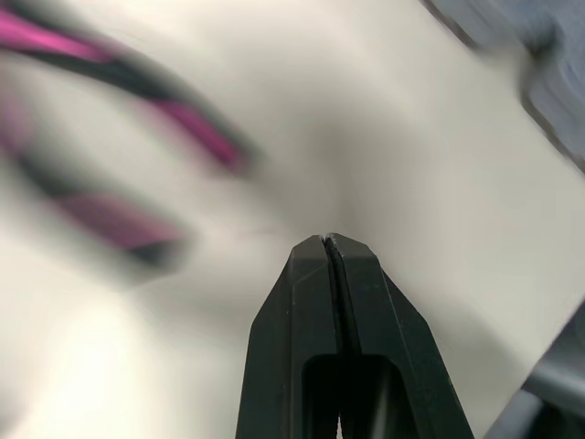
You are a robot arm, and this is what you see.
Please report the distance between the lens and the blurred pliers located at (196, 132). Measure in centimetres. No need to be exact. It's 12 cm away.
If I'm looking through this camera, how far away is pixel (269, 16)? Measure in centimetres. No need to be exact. The camera is 14 cm from pixel (269, 16).
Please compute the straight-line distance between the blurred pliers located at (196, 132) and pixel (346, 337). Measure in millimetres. Estimated: 88 mm.
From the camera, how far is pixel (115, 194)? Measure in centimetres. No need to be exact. Roughly 11 cm from the viewpoint.
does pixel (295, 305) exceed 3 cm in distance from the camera Yep.
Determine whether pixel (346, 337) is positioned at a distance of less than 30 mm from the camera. Nope.
